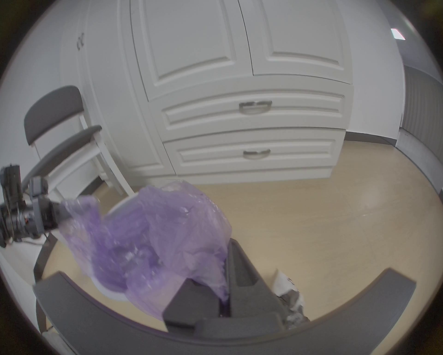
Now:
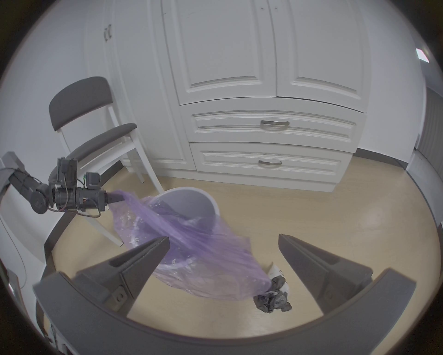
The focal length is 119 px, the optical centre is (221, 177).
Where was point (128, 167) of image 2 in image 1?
[107, 181]
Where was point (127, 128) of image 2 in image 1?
[90, 131]
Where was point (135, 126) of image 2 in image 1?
[99, 128]
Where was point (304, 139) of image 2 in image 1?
[291, 119]
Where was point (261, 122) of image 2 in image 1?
[240, 105]
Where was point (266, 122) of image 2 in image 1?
[245, 104]
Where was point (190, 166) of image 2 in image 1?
[168, 169]
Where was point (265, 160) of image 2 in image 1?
[250, 150]
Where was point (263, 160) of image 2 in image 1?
[248, 150]
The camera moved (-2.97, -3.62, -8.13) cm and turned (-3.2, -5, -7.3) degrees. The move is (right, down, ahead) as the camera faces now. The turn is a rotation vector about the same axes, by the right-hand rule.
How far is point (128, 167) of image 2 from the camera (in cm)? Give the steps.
Same point in image 1: (107, 181)
Lens distortion: too large to triangulate
Depth ~ 94.7 cm
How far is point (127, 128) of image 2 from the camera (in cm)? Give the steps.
Same point in image 1: (90, 131)
Lens distortion: too large to triangulate
Depth ~ 34.8 cm
